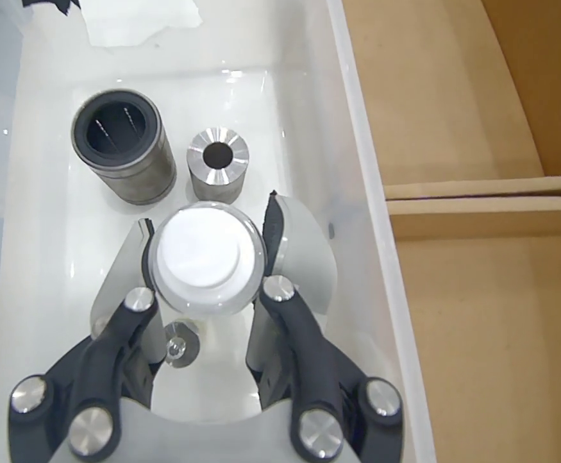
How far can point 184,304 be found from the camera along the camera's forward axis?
97 mm

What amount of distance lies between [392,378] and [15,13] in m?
0.28

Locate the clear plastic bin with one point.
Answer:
(359, 152)

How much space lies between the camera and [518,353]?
0.804 feet

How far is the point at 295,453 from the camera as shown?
2.30 inches

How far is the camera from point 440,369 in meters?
0.23

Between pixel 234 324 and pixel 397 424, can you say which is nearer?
pixel 397 424

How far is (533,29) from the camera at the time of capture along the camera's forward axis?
0.27 metres

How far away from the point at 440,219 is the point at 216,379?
0.570 feet

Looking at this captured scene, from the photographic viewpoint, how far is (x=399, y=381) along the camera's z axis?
133mm

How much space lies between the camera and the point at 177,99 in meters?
0.24

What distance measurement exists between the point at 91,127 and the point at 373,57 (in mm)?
239

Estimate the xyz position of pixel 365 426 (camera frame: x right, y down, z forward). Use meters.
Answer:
(0.018, 0.042, 0.071)

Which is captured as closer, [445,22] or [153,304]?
[153,304]

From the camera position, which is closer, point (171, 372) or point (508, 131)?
point (171, 372)

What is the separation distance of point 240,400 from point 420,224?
16.3cm

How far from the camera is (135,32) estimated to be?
0.19 metres

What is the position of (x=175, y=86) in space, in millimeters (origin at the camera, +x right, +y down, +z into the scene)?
(-86, -120, 238)

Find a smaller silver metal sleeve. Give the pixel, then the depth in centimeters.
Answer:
[218, 163], 18.9 centimeters

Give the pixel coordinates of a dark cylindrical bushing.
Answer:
(124, 152)
